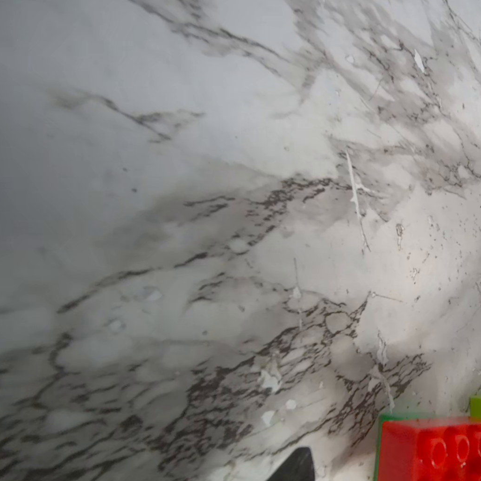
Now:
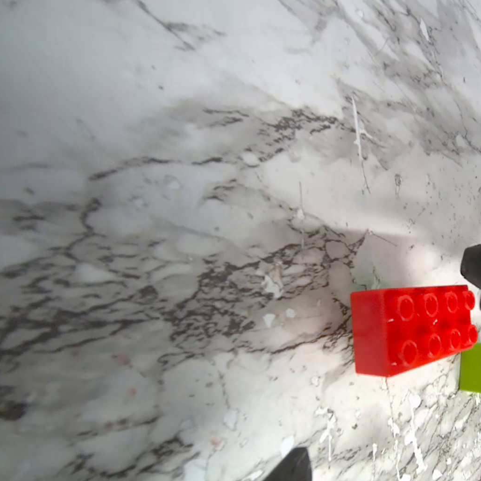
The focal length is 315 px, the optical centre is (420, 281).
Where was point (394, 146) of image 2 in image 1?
[394, 194]
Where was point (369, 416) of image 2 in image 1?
out of view
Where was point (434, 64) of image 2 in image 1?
[431, 96]
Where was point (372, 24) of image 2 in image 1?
[364, 68]
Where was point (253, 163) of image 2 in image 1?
[242, 250]
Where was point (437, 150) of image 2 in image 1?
[439, 187]
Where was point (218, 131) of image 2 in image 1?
[201, 223]
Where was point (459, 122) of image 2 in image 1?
[460, 151]
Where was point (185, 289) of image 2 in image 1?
[173, 409]
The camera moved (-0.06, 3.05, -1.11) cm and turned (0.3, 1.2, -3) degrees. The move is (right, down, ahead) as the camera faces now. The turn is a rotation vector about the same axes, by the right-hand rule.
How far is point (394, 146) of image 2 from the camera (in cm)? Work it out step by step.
Match in image 1: (394, 194)
Lens distortion: small, but non-square pixels can throw off triangulation
Depth ≈ 19.2 cm
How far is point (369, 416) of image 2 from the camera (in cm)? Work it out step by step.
Match in image 1: out of view, so can't triangulate
Depth ≈ 16.0 cm
